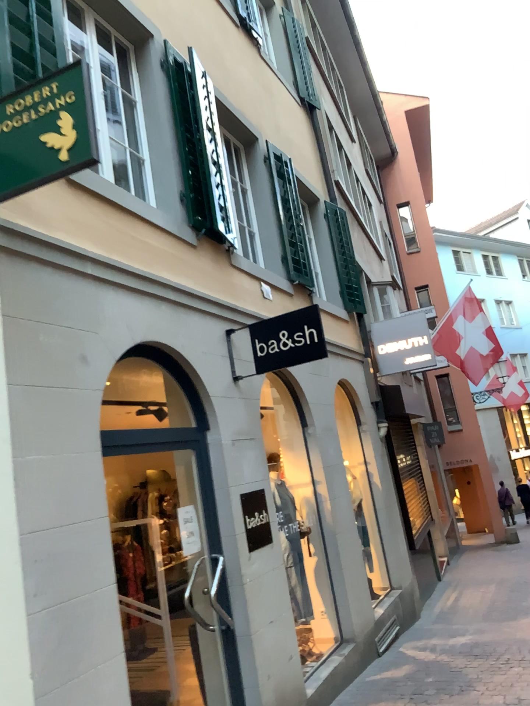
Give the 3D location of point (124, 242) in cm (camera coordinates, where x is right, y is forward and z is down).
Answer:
(-86, 363, -63)

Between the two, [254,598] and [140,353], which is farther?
[254,598]

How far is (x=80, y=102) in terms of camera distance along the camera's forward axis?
240cm

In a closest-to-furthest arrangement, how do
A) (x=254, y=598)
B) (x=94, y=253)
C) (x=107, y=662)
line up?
(x=107, y=662) < (x=94, y=253) < (x=254, y=598)

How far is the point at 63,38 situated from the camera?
3.31 m

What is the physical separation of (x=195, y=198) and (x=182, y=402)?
1.63 meters

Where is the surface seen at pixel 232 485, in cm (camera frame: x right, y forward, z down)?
(-23, 420, 100)

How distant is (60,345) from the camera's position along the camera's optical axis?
2.94 m

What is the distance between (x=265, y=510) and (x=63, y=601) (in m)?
2.07

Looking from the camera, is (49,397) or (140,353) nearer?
(49,397)

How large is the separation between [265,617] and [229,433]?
1.28 meters

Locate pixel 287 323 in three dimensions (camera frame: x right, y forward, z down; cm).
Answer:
(18, 460, -18)

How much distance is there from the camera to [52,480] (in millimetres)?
2668

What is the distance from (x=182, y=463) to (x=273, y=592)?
3.64ft

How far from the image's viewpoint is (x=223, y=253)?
16.0ft

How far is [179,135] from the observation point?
475 centimetres

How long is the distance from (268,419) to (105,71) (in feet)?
9.82

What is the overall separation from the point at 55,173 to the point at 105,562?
1.78 metres

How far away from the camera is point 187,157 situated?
473 centimetres

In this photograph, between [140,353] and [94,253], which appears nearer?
[94,253]

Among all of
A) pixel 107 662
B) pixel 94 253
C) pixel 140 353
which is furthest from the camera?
pixel 140 353

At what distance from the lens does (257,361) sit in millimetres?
4500

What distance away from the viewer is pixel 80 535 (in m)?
2.75
